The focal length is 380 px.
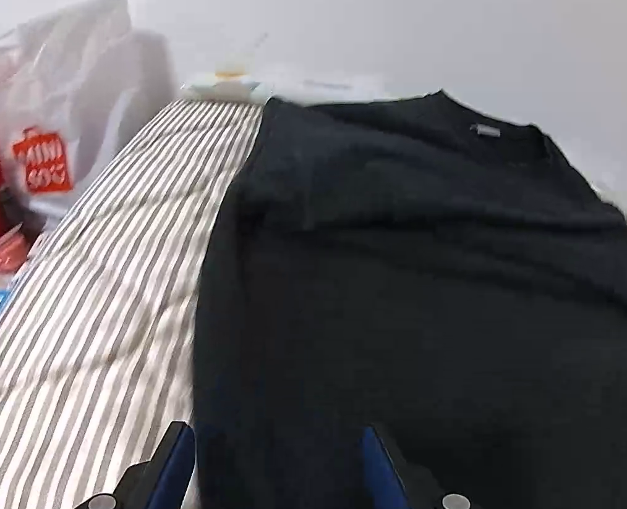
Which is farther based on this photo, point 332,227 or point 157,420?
point 332,227

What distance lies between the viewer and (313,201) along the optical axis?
24.6 centimetres

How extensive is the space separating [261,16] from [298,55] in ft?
0.242

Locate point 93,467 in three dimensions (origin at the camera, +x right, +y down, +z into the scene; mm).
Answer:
(-86, 80, 112)

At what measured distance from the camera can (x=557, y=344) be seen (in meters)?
0.189

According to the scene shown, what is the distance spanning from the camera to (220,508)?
10.6 cm

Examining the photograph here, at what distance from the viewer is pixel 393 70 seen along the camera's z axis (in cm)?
47.6

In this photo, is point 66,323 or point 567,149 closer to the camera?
point 66,323

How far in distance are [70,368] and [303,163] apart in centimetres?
19.8

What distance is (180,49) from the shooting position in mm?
452

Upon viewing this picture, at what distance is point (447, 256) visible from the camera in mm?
242

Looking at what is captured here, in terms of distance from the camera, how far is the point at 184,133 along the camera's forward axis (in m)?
0.370

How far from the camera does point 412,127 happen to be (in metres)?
0.419

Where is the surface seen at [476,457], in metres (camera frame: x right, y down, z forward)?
(0.072, 0.082, 0.135)

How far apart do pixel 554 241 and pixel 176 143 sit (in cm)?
35.6

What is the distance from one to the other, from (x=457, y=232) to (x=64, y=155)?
0.443 meters

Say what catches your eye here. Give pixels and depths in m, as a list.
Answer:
- T-shirt (439, 300): 0.209 m
- plastic bag (68, 109): 0.361 m

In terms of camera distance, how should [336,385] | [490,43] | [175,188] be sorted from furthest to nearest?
1. [490,43]
2. [175,188]
3. [336,385]
